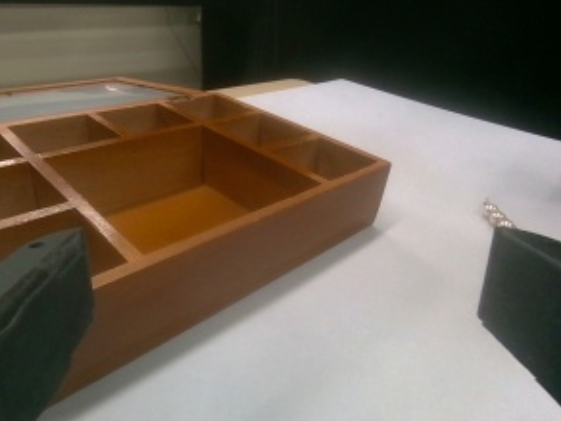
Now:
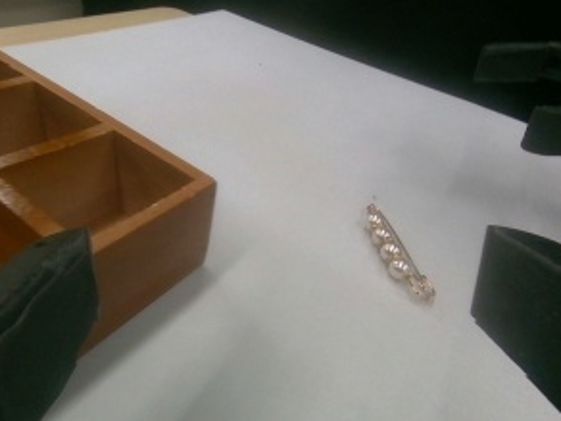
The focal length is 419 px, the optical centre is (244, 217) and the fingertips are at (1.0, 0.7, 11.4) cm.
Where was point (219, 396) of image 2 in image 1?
[390, 301]
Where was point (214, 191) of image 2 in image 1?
[389, 169]
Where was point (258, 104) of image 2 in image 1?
[385, 140]
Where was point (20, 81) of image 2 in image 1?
[252, 113]
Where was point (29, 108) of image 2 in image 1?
[255, 129]
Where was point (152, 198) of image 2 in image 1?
[342, 174]
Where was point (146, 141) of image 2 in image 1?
[342, 143]
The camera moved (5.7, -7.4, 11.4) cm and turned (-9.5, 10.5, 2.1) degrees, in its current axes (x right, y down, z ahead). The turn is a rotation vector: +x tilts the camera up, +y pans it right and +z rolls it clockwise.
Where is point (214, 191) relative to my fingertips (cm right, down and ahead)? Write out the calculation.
Match in image 1: (389, 169)
Lens distortion: small
Corrected for the turn = (389, 169) rotated by (9.5, -10.5, -2.1) degrees = (307, 96)
Parallax in y = 96 - 191 = -95 px
Pixels from centre = 96 - 217 = -121 px
Depth = (focal length * move down - pixels from centre * move ahead) / parallax = (419 * (-7.4) - (-121) * 11.4) / (-95) = (-3100.6 - (-1379.4)) / (-95) = -1721.2 / (-95) = 18.1 cm
Right of the camera = (x - centre x) * depth / focal length = (214 - 244) * 18.1 / 419 = -1.3 cm
Down from the camera = (y - centre y) * depth / focal length = (191 - 217) * 18.1 / 419 = -1.1 cm
Offset = (right, down, depth) - fingertips = (-1.3, -1.1, 18.1) - (1.0, 0.7, 11.4) = (-2.3, -1.8, 6.7) cm
Between the fingers? no
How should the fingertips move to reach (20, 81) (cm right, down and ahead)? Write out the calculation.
Match in image 1: (252, 113)
Lens distortion: small
Corrected for the turn = (252, 113) rotated by (9.5, -10.5, -2.1) degrees = (167, 34)
Parallax in x = 167 - 20 = 147 px
Pixels from centre = 167 - 244 = -77 px
Depth = (focal length * move right - pixels from centre * move ahead) / parallax = (419 * 5.7 - (-77) * 11.4) / 147 = (2388.3 - (-877.8)) / 147 = 3266.1 / 147 = 22.2 cm
Right of the camera ~ -12.0 cm
Down from the camera ~ -7.3 cm
Offset = (right, down, depth) - fingertips = (-12.0, -7.3, 22.2) - (1.0, 0.7, 11.4) = (-13.0, -8.0, 10.8) cm
Between the fingers? no
